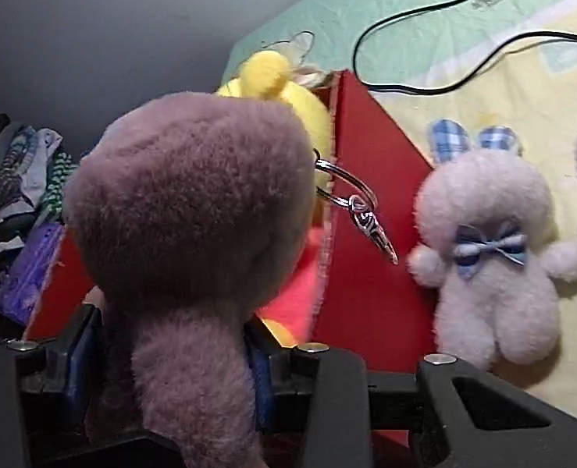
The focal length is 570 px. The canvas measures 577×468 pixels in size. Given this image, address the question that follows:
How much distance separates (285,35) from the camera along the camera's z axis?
0.702m

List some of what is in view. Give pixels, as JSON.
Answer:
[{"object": "key ring", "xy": [358, 203]}]

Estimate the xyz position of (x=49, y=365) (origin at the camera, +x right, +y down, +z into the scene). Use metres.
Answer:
(-0.042, 0.025, 0.097)

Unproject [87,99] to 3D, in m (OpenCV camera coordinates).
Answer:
(-0.347, -0.234, 0.948)

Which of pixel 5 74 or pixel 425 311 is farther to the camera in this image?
pixel 5 74

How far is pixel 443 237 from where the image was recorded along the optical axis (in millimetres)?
309

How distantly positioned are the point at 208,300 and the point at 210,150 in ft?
0.100

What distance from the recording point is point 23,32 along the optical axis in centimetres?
83.2

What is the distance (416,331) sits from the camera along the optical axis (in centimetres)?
30.7

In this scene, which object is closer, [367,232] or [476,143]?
[367,232]

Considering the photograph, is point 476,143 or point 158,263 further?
point 476,143

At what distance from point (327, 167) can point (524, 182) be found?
0.112m

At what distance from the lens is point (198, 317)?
115 mm

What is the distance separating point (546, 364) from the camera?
0.290m

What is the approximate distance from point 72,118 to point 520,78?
82.9 centimetres

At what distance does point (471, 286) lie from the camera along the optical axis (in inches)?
11.88

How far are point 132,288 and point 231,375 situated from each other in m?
0.027

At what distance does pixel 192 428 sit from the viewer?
0.106 m
